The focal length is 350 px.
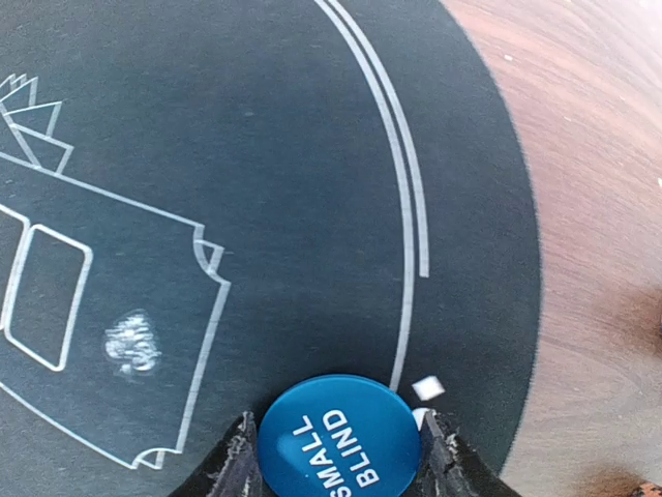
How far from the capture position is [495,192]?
0.113m

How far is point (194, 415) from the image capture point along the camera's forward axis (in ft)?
0.306

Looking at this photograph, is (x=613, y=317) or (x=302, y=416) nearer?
(x=302, y=416)

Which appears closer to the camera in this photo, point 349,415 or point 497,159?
point 349,415

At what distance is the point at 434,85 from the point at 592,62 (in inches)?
4.27

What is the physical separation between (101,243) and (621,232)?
0.204 metres

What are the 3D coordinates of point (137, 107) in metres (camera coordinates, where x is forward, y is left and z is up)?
(0.107, 0.073, 0.051)

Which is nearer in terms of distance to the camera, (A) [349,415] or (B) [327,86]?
(A) [349,415]

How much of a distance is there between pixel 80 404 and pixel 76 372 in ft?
0.037

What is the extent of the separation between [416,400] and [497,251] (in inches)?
2.18

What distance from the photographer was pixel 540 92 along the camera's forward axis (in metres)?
0.126

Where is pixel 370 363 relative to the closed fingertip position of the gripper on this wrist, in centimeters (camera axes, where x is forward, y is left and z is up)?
(0.8, -0.9, 1.9)

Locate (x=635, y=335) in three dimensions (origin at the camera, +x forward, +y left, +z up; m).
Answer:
(0.112, -0.133, -0.040)

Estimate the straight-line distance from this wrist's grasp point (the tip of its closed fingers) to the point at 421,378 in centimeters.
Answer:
3.0

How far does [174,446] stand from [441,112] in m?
0.145

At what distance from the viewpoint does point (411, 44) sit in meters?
0.120

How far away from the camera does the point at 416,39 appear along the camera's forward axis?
0.121 metres

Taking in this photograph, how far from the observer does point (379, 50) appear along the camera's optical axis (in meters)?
0.118

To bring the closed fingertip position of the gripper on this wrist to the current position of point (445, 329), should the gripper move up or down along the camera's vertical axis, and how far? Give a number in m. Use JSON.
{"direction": "up", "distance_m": 0.028}

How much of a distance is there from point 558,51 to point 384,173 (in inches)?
4.84

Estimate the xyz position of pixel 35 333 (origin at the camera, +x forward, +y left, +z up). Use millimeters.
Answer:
(91, 108, -32)

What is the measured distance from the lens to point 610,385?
0.108 metres

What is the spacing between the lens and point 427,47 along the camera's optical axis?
121 mm

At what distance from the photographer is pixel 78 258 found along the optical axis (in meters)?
0.097

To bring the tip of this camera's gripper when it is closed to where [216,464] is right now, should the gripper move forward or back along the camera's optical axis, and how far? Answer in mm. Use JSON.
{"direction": "back", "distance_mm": 28}
